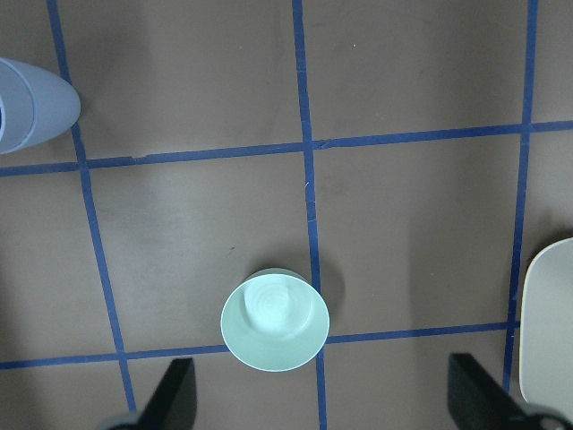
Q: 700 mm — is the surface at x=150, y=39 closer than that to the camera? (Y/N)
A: Y
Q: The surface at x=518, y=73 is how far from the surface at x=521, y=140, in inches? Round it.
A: 3 in
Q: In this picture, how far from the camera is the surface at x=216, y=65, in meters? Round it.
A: 0.42 m
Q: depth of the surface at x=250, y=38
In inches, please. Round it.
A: 16 in
